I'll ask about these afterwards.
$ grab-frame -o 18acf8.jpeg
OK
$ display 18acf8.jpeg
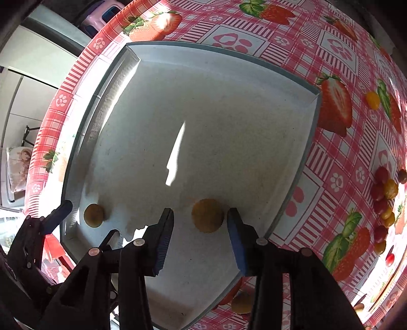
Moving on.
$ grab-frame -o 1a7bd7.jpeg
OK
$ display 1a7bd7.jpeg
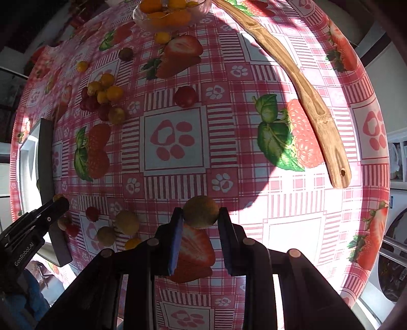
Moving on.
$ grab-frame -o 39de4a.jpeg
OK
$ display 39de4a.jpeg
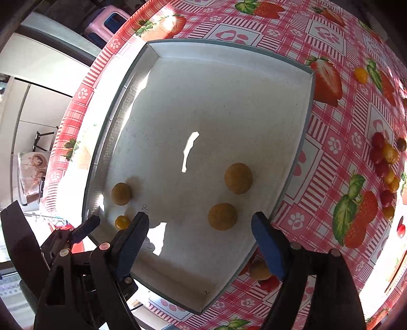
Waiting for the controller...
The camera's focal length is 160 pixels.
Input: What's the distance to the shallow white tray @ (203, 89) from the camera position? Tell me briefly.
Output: Approximately 0.161 m.
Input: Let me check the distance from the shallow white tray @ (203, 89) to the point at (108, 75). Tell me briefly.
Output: About 0.164 m.
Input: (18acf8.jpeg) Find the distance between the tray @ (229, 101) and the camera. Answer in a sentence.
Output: The depth is 0.131 m.
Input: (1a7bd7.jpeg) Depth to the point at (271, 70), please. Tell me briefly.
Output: Close to 0.138 m.
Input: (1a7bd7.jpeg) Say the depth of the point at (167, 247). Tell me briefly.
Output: Maybe 0.072 m.
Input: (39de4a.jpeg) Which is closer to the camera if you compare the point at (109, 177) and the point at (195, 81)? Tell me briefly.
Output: Going with the point at (195, 81).
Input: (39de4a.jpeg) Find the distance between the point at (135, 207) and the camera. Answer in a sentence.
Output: I'd estimate 0.183 m.
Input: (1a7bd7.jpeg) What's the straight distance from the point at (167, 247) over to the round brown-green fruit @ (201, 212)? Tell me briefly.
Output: Around 0.043 m, point to point.
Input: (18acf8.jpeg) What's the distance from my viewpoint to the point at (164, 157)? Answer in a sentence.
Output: The point at (164, 157) sits about 0.143 m away.
